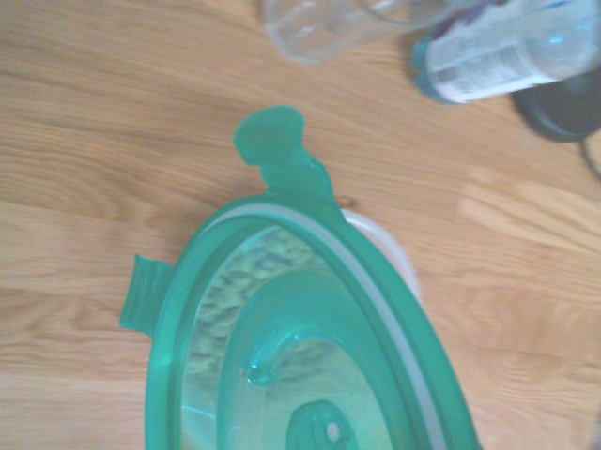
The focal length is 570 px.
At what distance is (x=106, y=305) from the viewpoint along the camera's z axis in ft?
1.184

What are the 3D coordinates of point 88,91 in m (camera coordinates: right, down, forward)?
(-0.130, -0.079, 0.351)

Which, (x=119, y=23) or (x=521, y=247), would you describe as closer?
(x=119, y=23)

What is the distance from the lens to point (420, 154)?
1.447ft

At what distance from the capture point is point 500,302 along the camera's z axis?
48.3cm

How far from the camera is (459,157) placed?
45.5 centimetres

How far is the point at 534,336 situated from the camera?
501 mm

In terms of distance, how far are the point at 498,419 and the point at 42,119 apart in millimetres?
423

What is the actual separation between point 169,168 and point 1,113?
3.93 inches

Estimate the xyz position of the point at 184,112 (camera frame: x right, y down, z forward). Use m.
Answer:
(-0.077, -0.071, 0.373)

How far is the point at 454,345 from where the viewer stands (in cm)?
46.8

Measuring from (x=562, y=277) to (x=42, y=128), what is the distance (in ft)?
1.416

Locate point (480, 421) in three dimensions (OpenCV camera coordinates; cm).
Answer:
(15.0, 17.0, 48.3)

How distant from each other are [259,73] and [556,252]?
0.999 feet

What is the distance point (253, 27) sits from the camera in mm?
386

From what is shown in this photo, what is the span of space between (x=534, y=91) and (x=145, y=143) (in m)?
0.308

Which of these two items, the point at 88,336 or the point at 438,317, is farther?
the point at 438,317

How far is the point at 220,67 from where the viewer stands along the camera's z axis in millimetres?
380

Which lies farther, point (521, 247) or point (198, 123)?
point (521, 247)

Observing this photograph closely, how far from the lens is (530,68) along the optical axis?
332 mm

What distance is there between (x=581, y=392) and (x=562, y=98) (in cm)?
26.8
